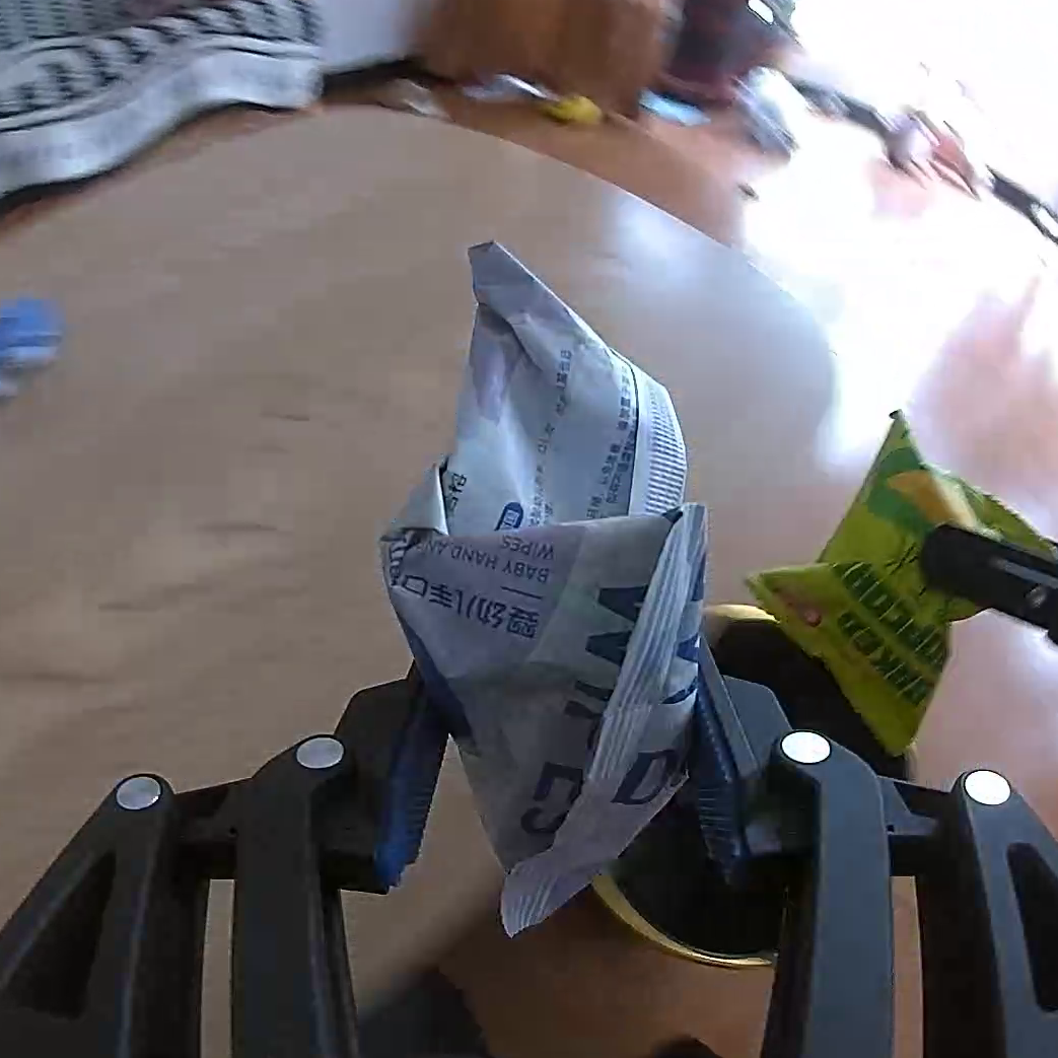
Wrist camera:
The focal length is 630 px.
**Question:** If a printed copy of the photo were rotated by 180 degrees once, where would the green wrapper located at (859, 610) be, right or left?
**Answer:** Left

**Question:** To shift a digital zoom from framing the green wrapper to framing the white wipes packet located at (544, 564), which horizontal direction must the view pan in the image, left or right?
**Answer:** Left

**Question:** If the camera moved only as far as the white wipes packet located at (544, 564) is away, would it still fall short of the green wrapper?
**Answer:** Yes

